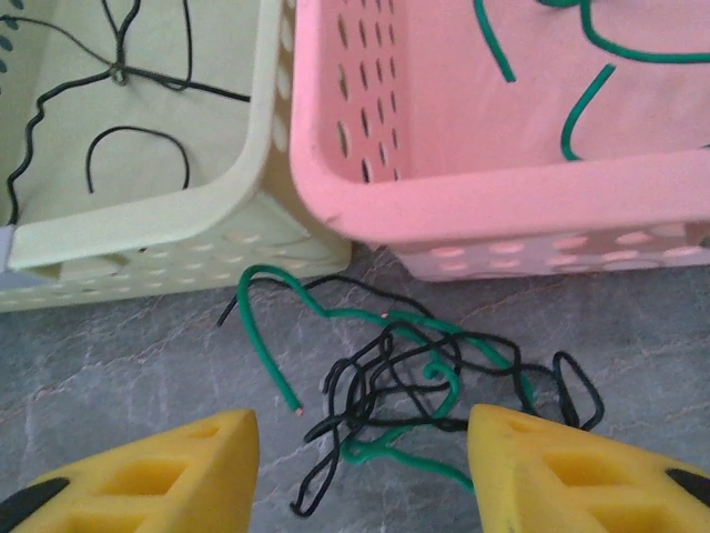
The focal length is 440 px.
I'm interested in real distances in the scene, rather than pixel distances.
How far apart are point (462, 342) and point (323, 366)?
0.161ft

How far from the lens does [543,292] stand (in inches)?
5.50

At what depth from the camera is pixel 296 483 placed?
0.145 m

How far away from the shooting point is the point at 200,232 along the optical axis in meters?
0.085

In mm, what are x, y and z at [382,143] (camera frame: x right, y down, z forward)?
(7, -34, 125)

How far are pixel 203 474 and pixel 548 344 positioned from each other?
0.355 ft

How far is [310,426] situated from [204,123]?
144 mm

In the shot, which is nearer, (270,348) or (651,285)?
(651,285)

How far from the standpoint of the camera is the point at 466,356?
14.1cm

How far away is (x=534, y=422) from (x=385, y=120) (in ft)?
0.303

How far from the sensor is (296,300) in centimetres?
16.5

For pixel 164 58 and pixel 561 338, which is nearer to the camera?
pixel 561 338

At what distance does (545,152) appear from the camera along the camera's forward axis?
0.149 m

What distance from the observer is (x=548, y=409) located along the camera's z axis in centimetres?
13.0

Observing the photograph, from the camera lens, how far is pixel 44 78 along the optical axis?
0.815 ft

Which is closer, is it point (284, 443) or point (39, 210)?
point (284, 443)

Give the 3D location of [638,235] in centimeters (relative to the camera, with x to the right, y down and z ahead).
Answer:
(6.2, -0.6, 9.5)

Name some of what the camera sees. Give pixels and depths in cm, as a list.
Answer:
- pink basket [499, 193]: 6.4 cm
